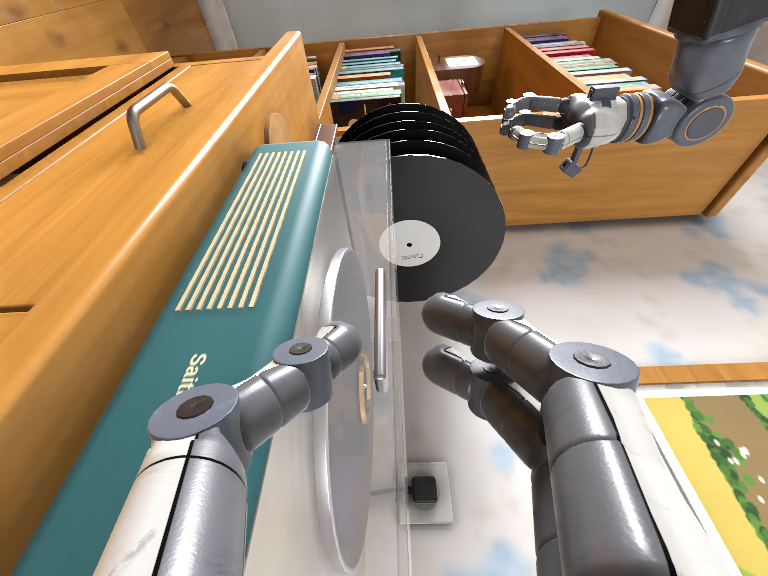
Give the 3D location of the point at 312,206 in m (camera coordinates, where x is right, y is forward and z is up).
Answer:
(-0.051, 0.221, 0.058)

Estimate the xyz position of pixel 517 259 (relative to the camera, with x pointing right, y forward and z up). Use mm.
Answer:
(363, 844, 77)

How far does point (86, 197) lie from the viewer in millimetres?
243

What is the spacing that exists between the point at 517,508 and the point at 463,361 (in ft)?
1.718

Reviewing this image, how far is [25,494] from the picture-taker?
11.1 centimetres

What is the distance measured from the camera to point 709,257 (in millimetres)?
800

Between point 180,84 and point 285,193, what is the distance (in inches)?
14.30

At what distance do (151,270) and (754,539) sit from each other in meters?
0.799

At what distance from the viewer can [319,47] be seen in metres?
1.312

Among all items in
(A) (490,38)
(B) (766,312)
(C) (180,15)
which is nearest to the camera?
(B) (766,312)

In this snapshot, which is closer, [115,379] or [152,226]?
[115,379]

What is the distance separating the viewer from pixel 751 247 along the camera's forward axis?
813mm

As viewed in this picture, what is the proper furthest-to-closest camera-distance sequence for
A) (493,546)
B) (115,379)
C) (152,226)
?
1. (493,546)
2. (152,226)
3. (115,379)

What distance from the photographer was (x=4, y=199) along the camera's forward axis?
9.95 inches

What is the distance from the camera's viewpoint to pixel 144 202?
184 mm

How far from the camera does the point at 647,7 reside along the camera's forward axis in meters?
1.599

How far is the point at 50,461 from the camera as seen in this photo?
11.9cm

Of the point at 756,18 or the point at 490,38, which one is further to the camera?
the point at 490,38

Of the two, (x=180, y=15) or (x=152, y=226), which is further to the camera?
(x=180, y=15)

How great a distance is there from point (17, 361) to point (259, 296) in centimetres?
8.8

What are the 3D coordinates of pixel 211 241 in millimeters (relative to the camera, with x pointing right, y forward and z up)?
(-109, 196, 29)

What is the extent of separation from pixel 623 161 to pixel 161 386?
39.03 inches

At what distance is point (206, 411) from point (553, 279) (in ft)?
2.814
